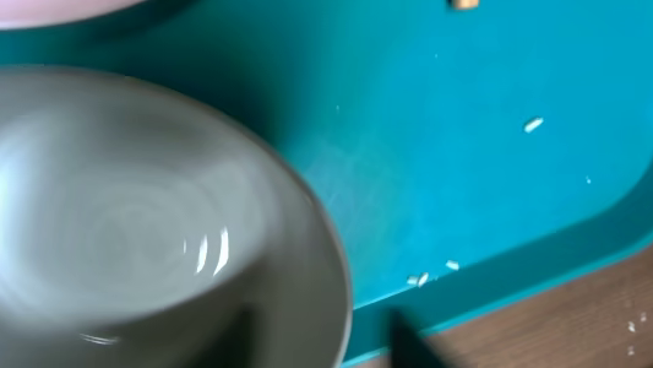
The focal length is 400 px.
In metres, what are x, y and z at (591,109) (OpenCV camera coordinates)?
(0.101, -0.028, 0.151)

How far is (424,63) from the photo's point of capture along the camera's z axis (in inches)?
5.05

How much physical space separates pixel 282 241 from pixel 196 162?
0.037 m

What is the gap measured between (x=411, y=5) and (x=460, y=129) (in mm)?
47

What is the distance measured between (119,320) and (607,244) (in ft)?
0.649

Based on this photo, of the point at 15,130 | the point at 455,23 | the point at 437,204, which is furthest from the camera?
the point at 437,204

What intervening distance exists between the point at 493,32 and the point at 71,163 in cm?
13.6

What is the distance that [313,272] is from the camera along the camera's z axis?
123 mm

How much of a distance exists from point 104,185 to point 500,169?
13.8cm

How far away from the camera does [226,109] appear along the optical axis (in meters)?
0.121

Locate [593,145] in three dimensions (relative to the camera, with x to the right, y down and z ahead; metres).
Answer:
(0.107, -0.015, 0.158)

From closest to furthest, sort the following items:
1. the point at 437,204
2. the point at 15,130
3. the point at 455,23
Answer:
the point at 15,130
the point at 455,23
the point at 437,204

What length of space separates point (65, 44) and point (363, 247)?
0.382 ft

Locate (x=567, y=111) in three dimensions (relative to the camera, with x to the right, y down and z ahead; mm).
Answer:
(90, -27, 148)

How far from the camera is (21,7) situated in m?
0.084

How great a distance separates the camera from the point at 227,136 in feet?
0.382

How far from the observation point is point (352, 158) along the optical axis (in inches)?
5.43

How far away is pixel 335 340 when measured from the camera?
0.117m

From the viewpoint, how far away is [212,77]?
0.383 feet

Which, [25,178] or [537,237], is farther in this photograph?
[537,237]

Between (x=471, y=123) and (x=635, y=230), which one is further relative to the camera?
(x=635, y=230)

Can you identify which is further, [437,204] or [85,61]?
[437,204]

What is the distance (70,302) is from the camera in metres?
0.133
